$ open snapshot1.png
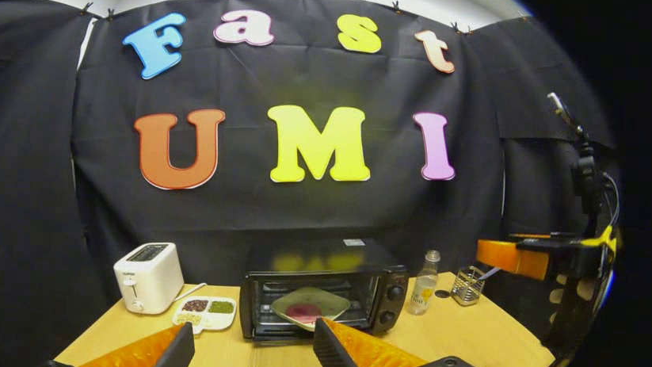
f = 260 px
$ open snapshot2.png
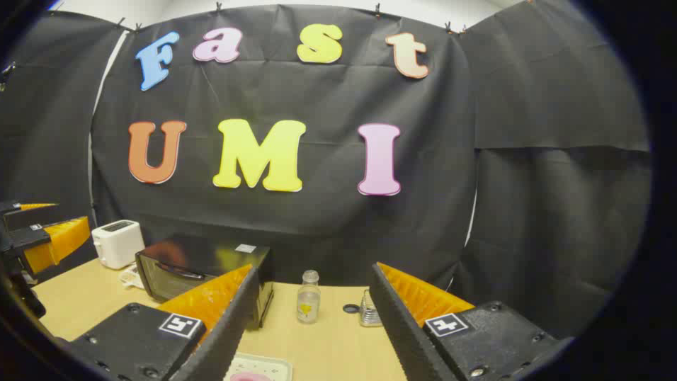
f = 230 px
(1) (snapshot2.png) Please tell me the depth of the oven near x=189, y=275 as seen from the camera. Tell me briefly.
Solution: The camera is 396mm from the oven near x=189, y=275.
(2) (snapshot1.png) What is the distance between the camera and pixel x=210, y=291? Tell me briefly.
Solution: Close to 599mm.
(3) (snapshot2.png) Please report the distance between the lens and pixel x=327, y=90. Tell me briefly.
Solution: About 822mm.
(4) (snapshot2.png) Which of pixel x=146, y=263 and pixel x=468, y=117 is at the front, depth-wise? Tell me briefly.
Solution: Pixel x=146, y=263 is in front.
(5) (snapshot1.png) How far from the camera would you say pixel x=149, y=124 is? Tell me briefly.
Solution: Close to 628mm.
